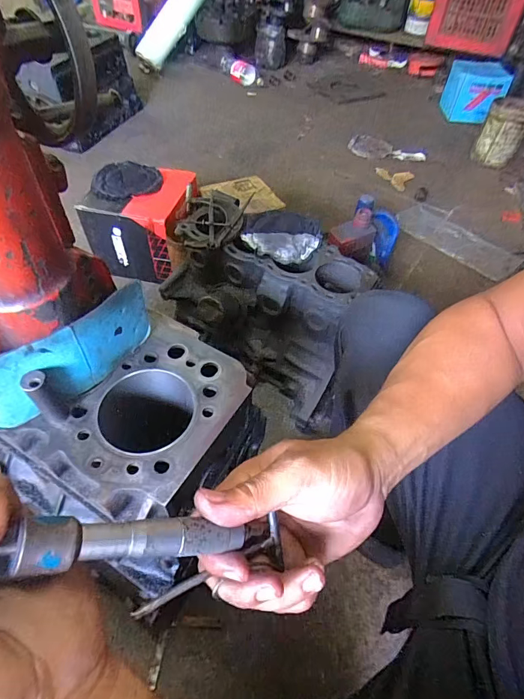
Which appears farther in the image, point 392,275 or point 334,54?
point 334,54

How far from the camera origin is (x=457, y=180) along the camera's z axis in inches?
57.91

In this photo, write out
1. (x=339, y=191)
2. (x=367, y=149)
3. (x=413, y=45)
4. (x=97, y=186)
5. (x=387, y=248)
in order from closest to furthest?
(x=97, y=186), (x=387, y=248), (x=339, y=191), (x=367, y=149), (x=413, y=45)

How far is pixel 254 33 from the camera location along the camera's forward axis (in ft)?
6.951

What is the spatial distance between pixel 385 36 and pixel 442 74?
0.420m

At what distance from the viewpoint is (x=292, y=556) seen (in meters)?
0.250

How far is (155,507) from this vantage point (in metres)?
0.370

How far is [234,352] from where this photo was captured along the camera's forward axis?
0.889 m

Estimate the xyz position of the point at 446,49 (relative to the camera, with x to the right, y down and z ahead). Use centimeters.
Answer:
(89.5, -145.8, 193.4)

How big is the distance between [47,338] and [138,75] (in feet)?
6.540

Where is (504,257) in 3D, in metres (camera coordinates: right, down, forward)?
(0.733, -0.279, 1.206)

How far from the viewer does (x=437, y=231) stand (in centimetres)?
127.2

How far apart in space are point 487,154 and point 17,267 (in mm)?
1759

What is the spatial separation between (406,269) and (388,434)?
0.989 metres

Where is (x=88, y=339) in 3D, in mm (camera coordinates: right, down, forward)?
(-172, -9, 392)

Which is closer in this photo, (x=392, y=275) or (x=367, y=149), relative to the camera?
(x=392, y=275)

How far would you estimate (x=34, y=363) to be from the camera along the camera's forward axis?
36.4 centimetres

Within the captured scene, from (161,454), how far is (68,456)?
0.090 meters

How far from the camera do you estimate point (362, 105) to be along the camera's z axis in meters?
1.879

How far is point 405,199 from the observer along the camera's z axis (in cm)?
142.0

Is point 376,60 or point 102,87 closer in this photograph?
point 102,87

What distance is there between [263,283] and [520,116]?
1.326m

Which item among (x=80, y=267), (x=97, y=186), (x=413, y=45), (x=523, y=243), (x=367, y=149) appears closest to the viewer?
(x=80, y=267)
